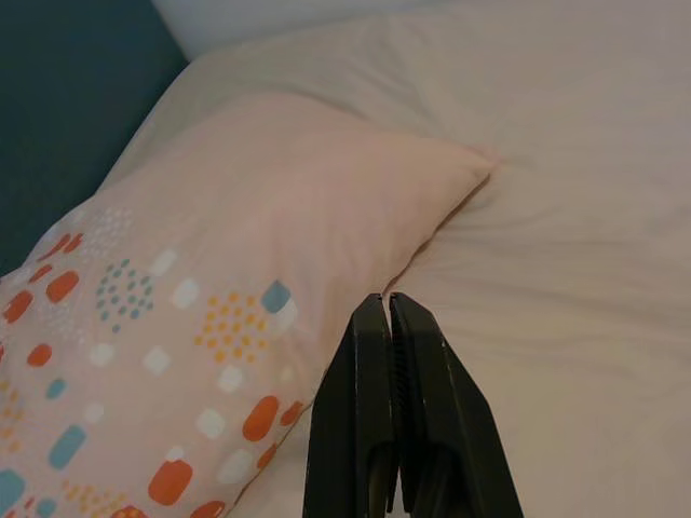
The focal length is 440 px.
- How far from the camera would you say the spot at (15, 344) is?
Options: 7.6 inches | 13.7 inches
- 13.7 inches
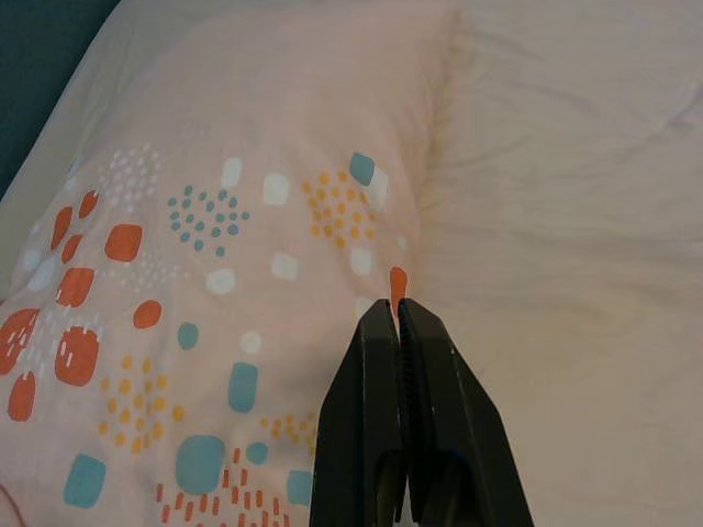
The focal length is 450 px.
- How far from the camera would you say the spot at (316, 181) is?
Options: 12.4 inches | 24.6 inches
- 12.4 inches
